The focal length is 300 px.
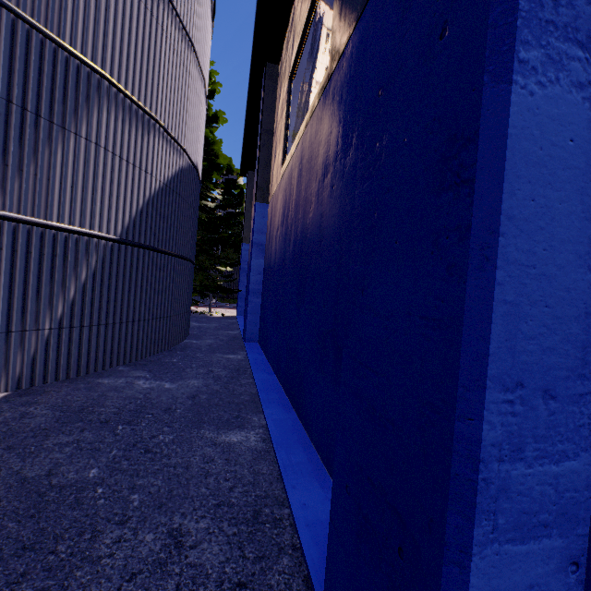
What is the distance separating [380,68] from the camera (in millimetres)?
1555

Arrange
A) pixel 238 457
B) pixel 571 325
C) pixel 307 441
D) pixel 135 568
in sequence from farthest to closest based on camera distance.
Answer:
pixel 307 441
pixel 238 457
pixel 135 568
pixel 571 325

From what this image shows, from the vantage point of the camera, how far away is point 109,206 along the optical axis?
20.1 ft

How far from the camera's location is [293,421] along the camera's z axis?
441cm

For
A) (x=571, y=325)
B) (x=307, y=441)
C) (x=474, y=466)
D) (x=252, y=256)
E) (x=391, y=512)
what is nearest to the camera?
(x=474, y=466)

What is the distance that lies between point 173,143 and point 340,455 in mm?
8886

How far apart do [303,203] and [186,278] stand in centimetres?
613

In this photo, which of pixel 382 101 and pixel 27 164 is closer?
pixel 382 101

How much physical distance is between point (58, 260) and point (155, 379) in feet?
9.17

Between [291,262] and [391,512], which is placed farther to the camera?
[291,262]

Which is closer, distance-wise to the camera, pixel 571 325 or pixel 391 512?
pixel 571 325

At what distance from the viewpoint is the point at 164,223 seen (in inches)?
313

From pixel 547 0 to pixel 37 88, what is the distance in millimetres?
6828

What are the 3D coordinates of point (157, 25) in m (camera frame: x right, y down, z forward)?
(-3.27, -6.41, 7.01)

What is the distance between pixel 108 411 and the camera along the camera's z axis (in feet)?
14.3

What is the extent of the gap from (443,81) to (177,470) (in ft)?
12.3

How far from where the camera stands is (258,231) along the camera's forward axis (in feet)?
34.8

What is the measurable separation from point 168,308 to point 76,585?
717 cm

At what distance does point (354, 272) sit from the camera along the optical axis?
1.69 meters

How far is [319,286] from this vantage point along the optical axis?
3.96m

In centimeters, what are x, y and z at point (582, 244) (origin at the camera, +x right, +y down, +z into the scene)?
(89, -16, 92)

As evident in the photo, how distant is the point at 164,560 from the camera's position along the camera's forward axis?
2.09 meters

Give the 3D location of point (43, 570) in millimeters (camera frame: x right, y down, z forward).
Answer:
(-1668, 1821, 1959)
